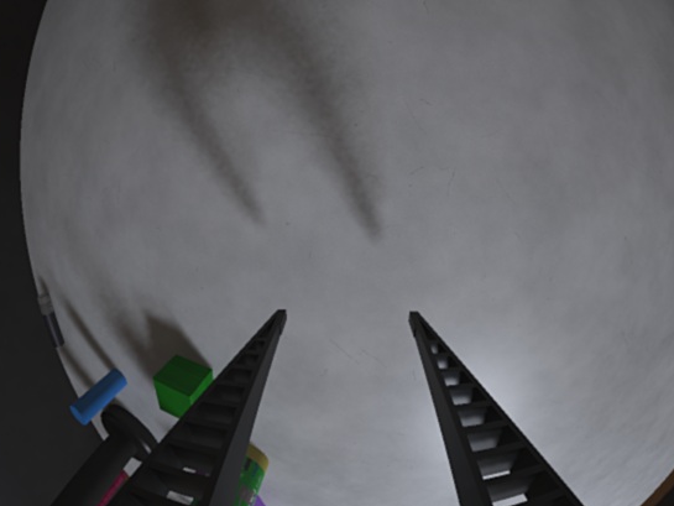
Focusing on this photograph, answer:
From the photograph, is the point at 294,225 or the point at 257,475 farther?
the point at 257,475

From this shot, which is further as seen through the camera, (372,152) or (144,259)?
(144,259)

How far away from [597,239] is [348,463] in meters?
0.270

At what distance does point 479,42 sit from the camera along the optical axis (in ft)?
0.413

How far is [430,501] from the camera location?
22.5 centimetres

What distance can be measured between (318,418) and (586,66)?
322 millimetres

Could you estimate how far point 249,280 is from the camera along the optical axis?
18.2 centimetres

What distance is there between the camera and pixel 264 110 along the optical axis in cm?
15.4

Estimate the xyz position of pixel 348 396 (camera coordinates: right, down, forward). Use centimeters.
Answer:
(0.7, 10.3, 19.5)

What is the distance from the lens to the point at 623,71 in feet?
0.348

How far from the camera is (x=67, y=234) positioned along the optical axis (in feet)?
0.668

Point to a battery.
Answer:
[51,319]

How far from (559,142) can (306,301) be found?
18.6cm

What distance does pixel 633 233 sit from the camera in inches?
5.28

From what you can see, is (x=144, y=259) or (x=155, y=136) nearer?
(x=155, y=136)

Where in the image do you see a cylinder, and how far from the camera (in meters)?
[98,396], 0.195 meters

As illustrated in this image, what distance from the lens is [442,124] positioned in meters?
0.143

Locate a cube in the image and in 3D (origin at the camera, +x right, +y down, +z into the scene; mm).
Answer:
(181, 385), at (-115, 95, 180)

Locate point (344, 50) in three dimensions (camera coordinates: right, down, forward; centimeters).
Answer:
(0.2, -11.5, 13.9)

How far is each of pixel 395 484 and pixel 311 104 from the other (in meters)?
0.323
